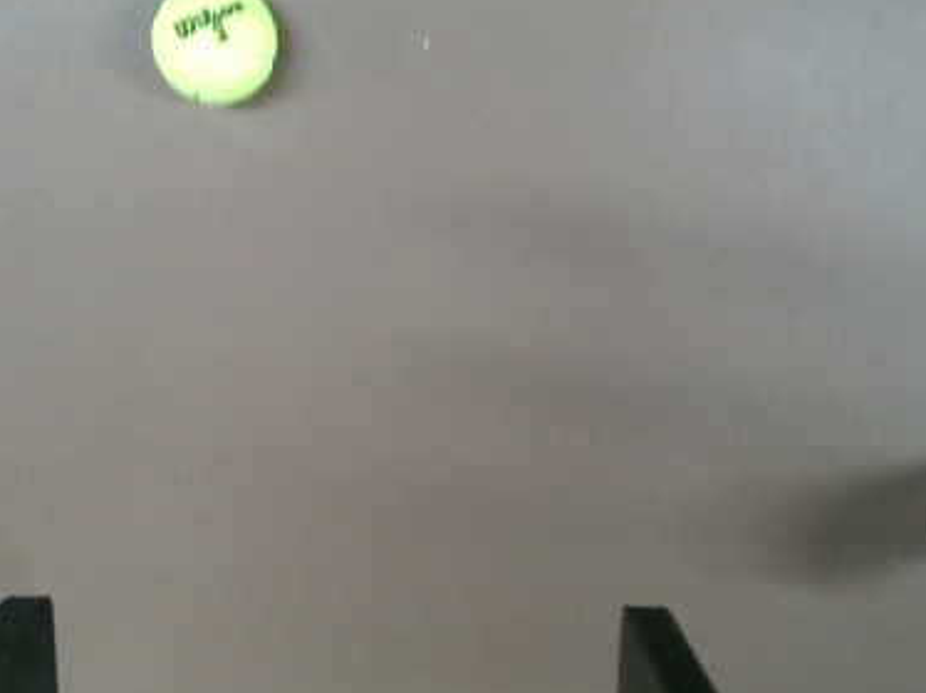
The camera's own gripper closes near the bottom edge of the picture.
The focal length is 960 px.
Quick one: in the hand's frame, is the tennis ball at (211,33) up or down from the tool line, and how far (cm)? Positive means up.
17.2
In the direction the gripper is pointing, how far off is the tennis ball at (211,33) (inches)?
14.3
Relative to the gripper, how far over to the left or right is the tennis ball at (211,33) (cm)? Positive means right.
-9.0
